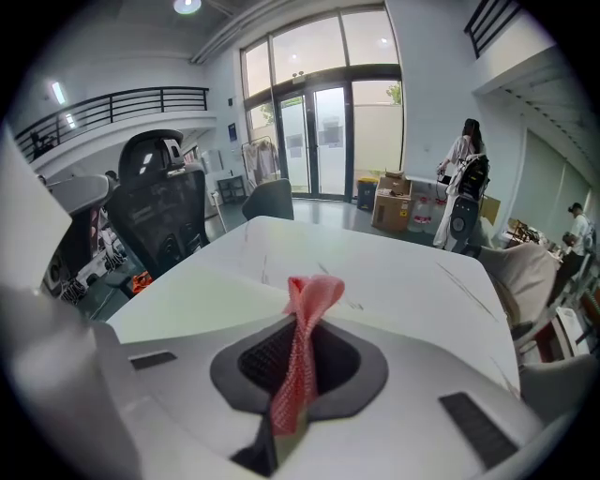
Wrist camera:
<question>How far is it from point 242,143 over to point 191,260? [metres] A rough figure will do.</question>
<answer>3.84 meters</answer>
<question>Find the distance between point 387,148 and point 354,254. [metres] A rough figure will do.</question>
<answer>2.88 meters</answer>
<question>What is the distance between the camera and point 354,254? [metres] A rough figure will do.</question>
<answer>0.29 meters</answer>
<question>Please determine whether point 387,148 is closer to the camera than point 237,157. Reply YES or NO.</question>
<answer>YES</answer>
<question>How much deeper does point 191,260 sit in the image than point 173,284? [metres] A rough figure will do.</question>
<answer>0.07 meters</answer>
<question>Point 209,246 — depth? [metres] A rough figure will do.</question>
<answer>0.37 meters</answer>
